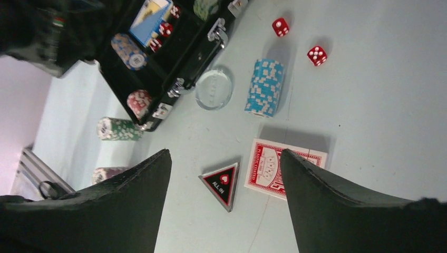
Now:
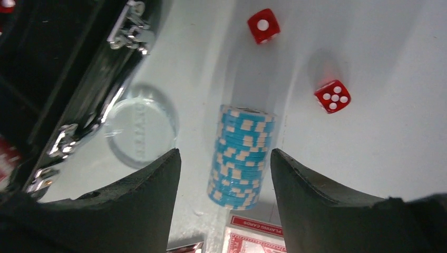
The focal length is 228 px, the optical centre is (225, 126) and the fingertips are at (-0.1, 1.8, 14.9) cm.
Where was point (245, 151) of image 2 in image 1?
[264, 77]
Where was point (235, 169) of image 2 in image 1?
[258, 88]
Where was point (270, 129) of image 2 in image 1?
[278, 69]
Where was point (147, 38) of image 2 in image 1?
[224, 37]
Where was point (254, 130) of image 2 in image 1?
[268, 67]
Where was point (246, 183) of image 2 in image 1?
[264, 96]
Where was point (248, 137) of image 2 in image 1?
[265, 70]
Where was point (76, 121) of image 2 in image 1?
[184, 78]
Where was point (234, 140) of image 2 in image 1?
[258, 72]
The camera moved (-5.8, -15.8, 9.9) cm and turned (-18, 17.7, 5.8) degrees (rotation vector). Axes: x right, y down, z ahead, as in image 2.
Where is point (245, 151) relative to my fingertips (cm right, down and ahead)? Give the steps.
Same point in image 1: (264, 77)
Lens distortion: small
Without the rotation = (264, 77) rotated by (18, -17.7, -5.8) degrees = (183, -7)
Disparity in y = -7 - 151 = -158 px
Pixels from centre = -7 - 126 = -133 px
Depth = (focal length × move down - pixels from centre × move ahead) / disparity = (228 × (-15.8) - (-133) × 9.9) / (-158) = (-3602.4 - (-1316.7)) / (-158) = -2285.7 / (-158) = 14.5 cm
Right of the camera = (x - centre x) × depth / focal length = (245 - 225) × 14.5 / 228 = 1.3 cm
Down from the camera = (y - centre y) × depth / focal length = (151 - 126) × 14.5 / 228 = 1.6 cm
From the fingertips = (right, down, depth) - fingertips = (1.3, 1.6, 14.5) - (-0.1, 1.8, 14.9) = (1.4, -0.2, -0.4) cm
If I closed now, would that point be between the fingertips? yes
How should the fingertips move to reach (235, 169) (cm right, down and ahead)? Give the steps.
Same point in image 1: (258, 88)
Lens distortion: small
Without the rotation = (258, 88) rotated by (18, -17.7, -5.8) degrees = (178, 7)
Disparity in y = 7 - 169 = -162 px
Pixels from centre = 7 - 126 = -119 px
Depth = (focal length × move down - pixels from centre × move ahead) / disparity = (228 × (-15.8) - (-119) × 9.9) / (-162) = (-3602.4 - (-1178.1)) / (-162) = -2424.3 / (-162) = 15.0 cm
Right of the camera = (x - centre x) × depth / focal length = (235 - 225) × 15.0 / 228 = 0.7 cm
Down from the camera = (y - centre y) × depth / focal length = (169 - 126) × 15.0 / 228 = 2.8 cm
From the fingertips = (right, down, depth) - fingertips = (0.7, 2.8, 15.0) - (-0.1, 1.8, 14.9) = (0.8, 1.0, 0.1) cm
If I closed now, would that point be between the fingertips? yes
